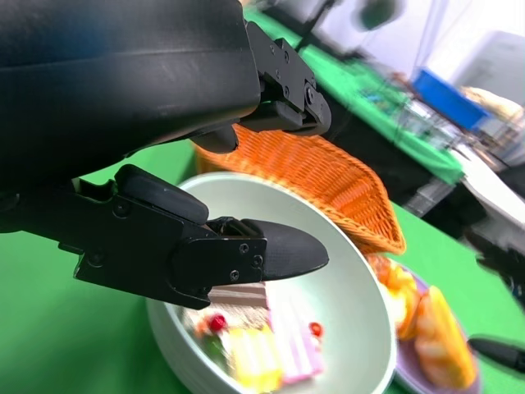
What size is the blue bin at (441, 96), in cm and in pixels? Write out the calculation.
Actual size ≈ 24.2 cm
Edge pixels: (416, 79), (480, 123)
Apparent size = √((480 - 416)² + (123 - 79)²) = 78 px
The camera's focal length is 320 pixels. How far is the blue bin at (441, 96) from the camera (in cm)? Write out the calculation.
Distance from the camera = focal length × actual size / apparent size = 320 × 24.2 / 78 = 99.3 cm
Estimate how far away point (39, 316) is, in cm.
22.0
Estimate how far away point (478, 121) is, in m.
1.00
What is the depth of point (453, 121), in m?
1.03
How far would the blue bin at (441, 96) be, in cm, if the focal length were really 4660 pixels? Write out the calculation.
Distance from the camera = focal length × actual size / apparent size = 4660 × 24.2 / 78 = 1445.8 cm
